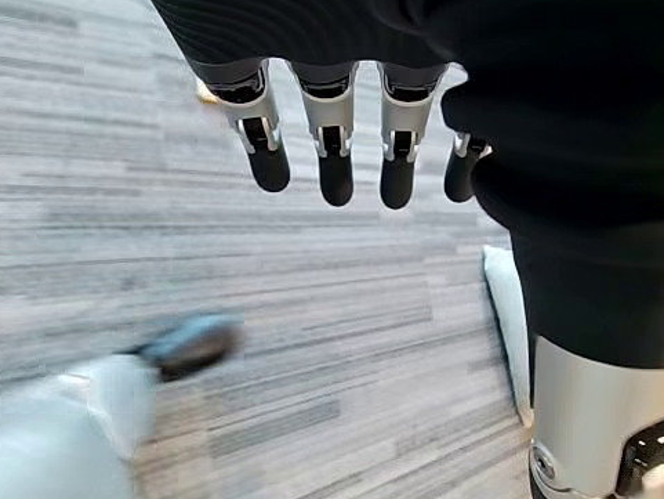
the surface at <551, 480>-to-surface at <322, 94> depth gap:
0.082 m
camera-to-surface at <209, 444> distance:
0.573 m
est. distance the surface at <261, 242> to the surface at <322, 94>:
0.530 m
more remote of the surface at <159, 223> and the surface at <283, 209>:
the surface at <283, 209>
